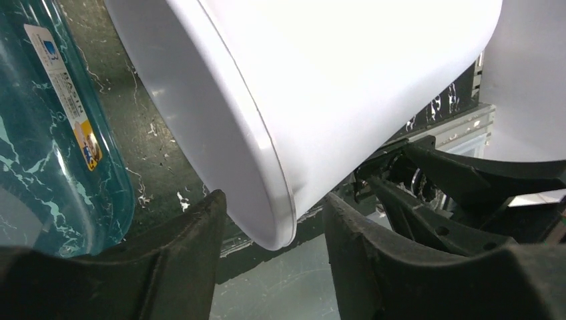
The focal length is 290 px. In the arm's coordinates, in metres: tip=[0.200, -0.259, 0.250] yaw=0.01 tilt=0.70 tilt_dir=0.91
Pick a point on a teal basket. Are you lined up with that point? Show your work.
Teal basket: at (53, 147)
Spot straight below the gripper: (273, 197)
Error right in the picture: about -0.134 m
Error up in the picture: about -0.019 m (measured in the arm's xy plane; from this camera angle, the point appears above the landing spot)
Picture right, in the arm's axes = (cos(yaw), sin(yaw)) = (cos(0.01), sin(0.01)) = (1.000, 0.010)
Picture up, in the arm's axes = (-sin(yaw), cos(yaw)) = (-0.010, 1.000)
Move = error right * picture right + error up * picture up = -0.134 * (1.000, 0.010) + (-0.019) * (-0.010, 1.000) = (-0.134, -0.020) m
New position = tip + move = (0.200, -0.259) + (-0.134, -0.020) = (0.066, -0.279) m
Length of the move = sqrt((-0.134)^2 + (-0.020)^2) = 0.135 m
Lined up (within 0.02 m)? 0.135 >= 0.02, so no
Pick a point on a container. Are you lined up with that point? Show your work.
Container: at (347, 80)
Spot straight below the gripper: (273, 197)
Error right in the picture: about 0.043 m
Error up in the picture: about 0.057 m
Picture right, in the arm's axes = (cos(yaw), sin(yaw)) = (cos(0.01), sin(0.01)) = (1.000, 0.010)
Picture up, in the arm's axes = (-sin(yaw), cos(yaw)) = (-0.010, 1.000)
Move = error right * picture right + error up * picture up = 0.043 * (1.000, 0.010) + 0.057 * (-0.010, 1.000) = (0.042, 0.057) m
New position = tip + move = (0.200, -0.259) + (0.042, 0.057) = (0.242, -0.202) m
Length of the move = sqrt(0.042^2 + 0.057^2) = 0.071 m
Lined up (within 0.02 m)? 0.071 >= 0.02, so no
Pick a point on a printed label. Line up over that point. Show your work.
Printed label: at (73, 113)
Spot straight below the gripper: (273, 197)
Error right in the picture: about -0.104 m
Error up in the picture: about 0.021 m
Picture right, in the arm's axes = (cos(yaw), sin(yaw)) = (cos(0.01), sin(0.01)) = (1.000, 0.010)
Picture up, in the arm's axes = (-sin(yaw), cos(yaw)) = (-0.010, 1.000)
Move = error right * picture right + error up * picture up = -0.104 * (1.000, 0.010) + 0.021 * (-0.010, 1.000) = (-0.104, 0.020) m
New position = tip + move = (0.200, -0.259) + (-0.104, 0.020) = (0.096, -0.239) m
Length of the move = sqrt((-0.104)^2 + 0.020^2) = 0.106 m
Lined up to begin with (within 0.02 m)? 0.106 >= 0.02, so no
